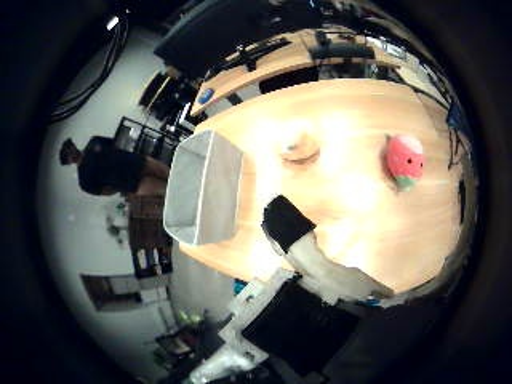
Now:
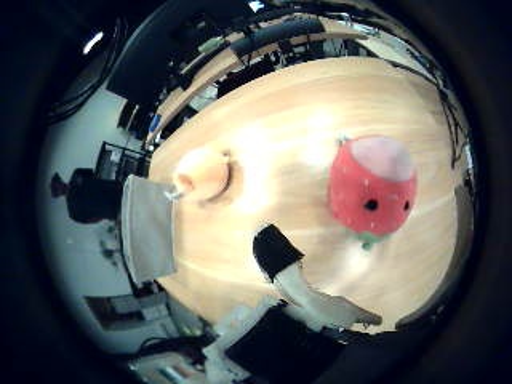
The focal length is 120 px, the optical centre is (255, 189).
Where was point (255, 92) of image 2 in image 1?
[328, 91]
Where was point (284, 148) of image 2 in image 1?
[357, 134]
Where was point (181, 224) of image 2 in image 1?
[253, 186]
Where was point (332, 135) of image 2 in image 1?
[382, 133]
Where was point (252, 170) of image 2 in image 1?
[336, 144]
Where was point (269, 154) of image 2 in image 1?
[348, 136]
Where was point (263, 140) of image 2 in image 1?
[342, 126]
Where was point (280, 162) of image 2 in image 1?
[356, 142]
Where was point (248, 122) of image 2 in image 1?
[328, 111]
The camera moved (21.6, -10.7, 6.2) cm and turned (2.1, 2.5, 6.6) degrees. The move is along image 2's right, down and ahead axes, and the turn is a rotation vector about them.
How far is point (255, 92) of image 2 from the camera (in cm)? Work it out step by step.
Same point in image 1: (328, 91)
Lens distortion: too large to triangulate
Depth by eye ≈ 28.5 cm
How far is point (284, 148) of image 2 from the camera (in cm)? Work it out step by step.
Same point in image 1: (357, 134)
Lens distortion: too large to triangulate
Depth by eye ≈ 22.4 cm
